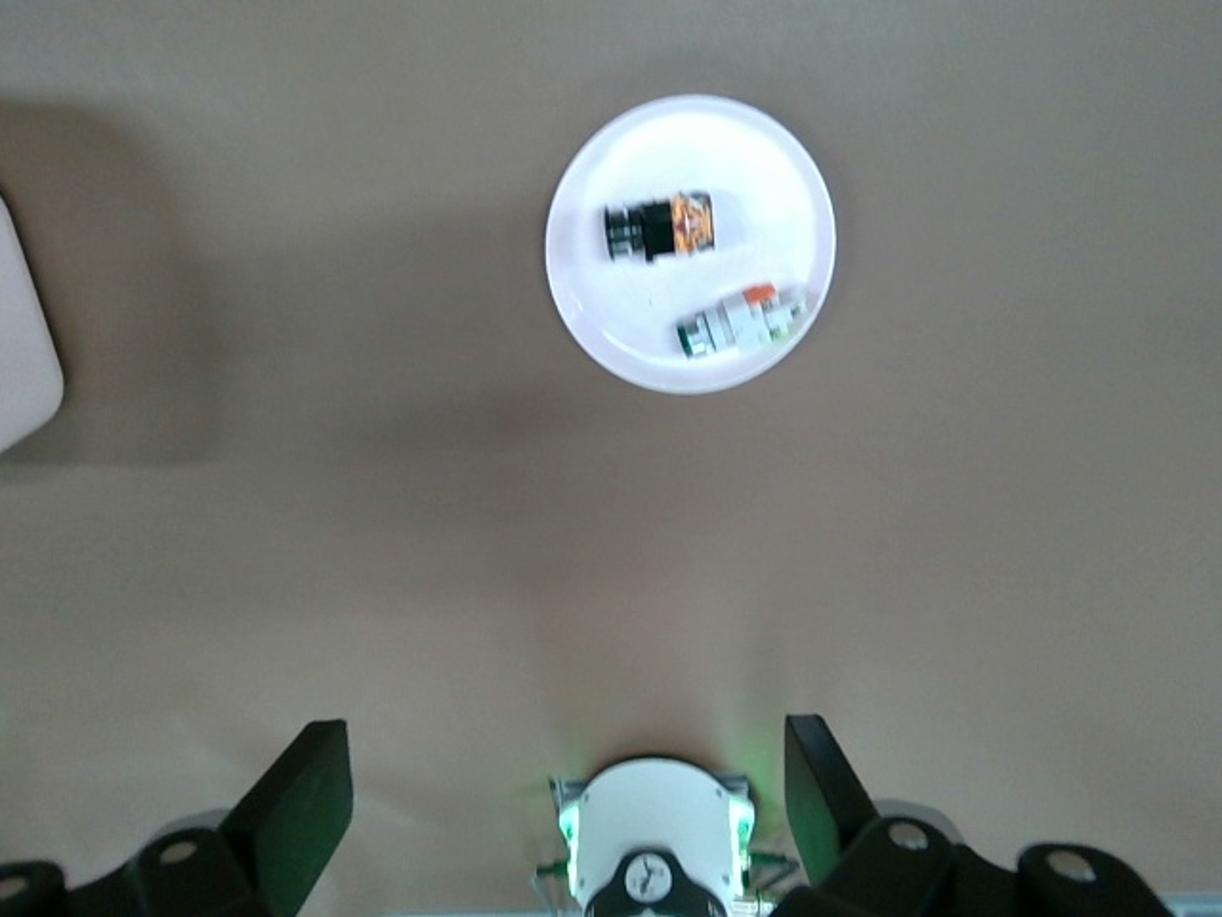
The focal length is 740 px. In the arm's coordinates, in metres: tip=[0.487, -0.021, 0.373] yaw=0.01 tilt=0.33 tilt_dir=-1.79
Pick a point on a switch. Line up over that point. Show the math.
Switch: at (661, 226)
Where the gripper would land: (634, 315)
Offset right in the picture ≈ 0.018 m
Offset up in the picture ≈ 0.062 m
Picture right, in the arm's axes = (cos(yaw), sin(yaw)) = (cos(0.01), sin(0.01)) = (1.000, 0.010)
Picture up, in the arm's axes = (-sin(yaw), cos(yaw)) = (-0.010, 1.000)
Move = offset right × picture right + offset up × picture up = 0.018 × (1.000, 0.010) + 0.062 × (-0.010, 1.000) = (0.017, 0.062) m
Target = tip + move = (0.487, -0.021) + (0.017, 0.062) = (0.504, 0.041) m
Distance to move = √(0.017² + 0.062²) = 0.064 m
Lined up to begin with (within 0.02 m)? 0.064 ≥ 0.02, so no
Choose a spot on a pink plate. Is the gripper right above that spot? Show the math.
Pink plate: at (592, 316)
Where the gripper would land: (634, 315)
Offset right in the picture ≈ -0.028 m
Offset up in the picture ≈ -0.001 m
Picture right, in the arm's axes = (cos(yaw), sin(yaw)) = (cos(0.01), sin(0.01)) = (1.000, 0.010)
Picture up, in the arm's axes = (-sin(yaw), cos(yaw)) = (-0.010, 1.000)
Move = offset right × picture right + offset up × picture up = -0.028 × (1.000, 0.010) + (-0.001) × (-0.010, 1.000) = (-0.028, -0.001) m
Target = tip + move = (0.487, -0.021) + (-0.028, -0.001) = (0.459, -0.022) m
Distance to move = √((-0.028)² + (-0.001)²) = 0.028 m
Lined up (within 0.02 m)? 0.028 ≥ 0.02, so no
